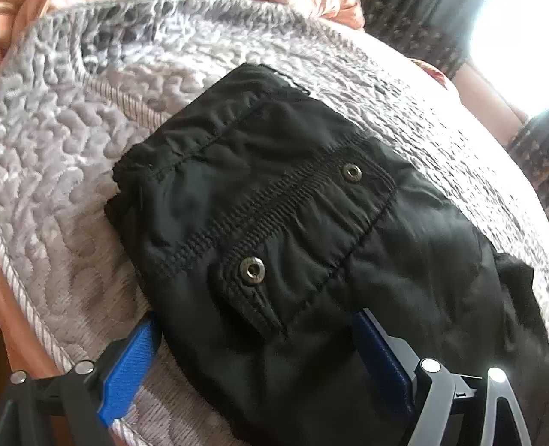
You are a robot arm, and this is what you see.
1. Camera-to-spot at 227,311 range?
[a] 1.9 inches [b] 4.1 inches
b
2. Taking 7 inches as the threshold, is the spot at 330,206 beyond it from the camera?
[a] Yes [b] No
b
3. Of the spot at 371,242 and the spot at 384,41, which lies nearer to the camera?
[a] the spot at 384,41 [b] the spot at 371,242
b
